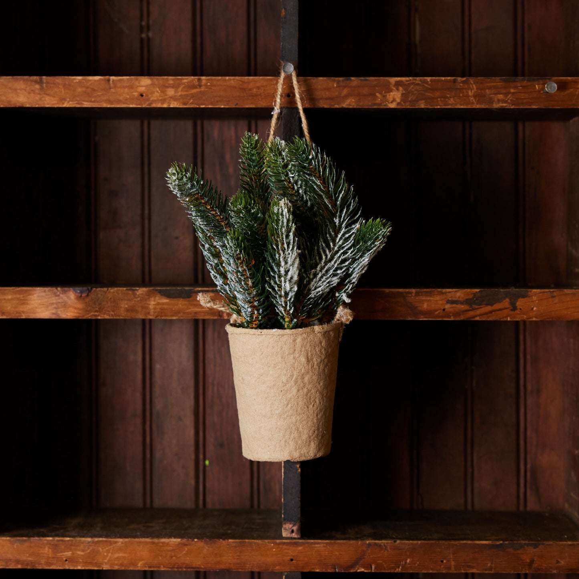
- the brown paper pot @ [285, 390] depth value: 59.3 cm.
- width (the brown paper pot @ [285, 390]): 8.9 cm.
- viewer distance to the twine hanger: 63.7 cm.
